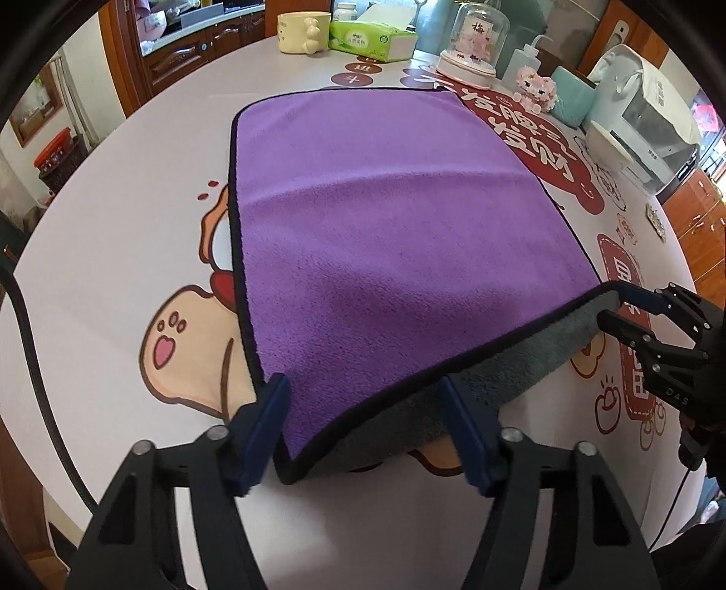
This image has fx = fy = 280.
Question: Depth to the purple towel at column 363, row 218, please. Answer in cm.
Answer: Roughly 17.2 cm.

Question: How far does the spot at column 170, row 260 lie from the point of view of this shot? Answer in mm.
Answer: Somewhere near 150 mm.

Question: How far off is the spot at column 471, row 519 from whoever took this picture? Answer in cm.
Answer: Somewhere near 11.2 cm.

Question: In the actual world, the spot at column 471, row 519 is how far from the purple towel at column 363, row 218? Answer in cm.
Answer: That's roughly 19.3 cm.

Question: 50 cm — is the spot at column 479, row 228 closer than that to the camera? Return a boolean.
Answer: true

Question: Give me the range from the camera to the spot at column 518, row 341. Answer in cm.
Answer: It's 14.2 cm away.

